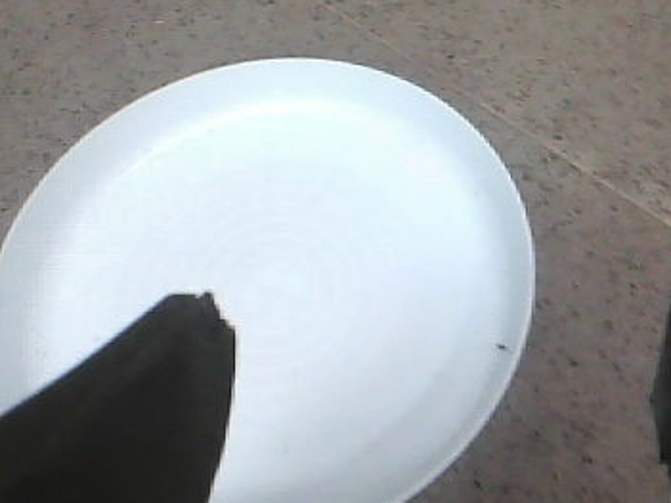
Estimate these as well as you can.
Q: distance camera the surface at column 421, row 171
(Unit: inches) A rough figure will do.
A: I'd say 14 inches.
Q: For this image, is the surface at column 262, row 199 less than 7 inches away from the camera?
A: no
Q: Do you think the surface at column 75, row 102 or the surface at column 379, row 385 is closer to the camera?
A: Closer: the surface at column 379, row 385
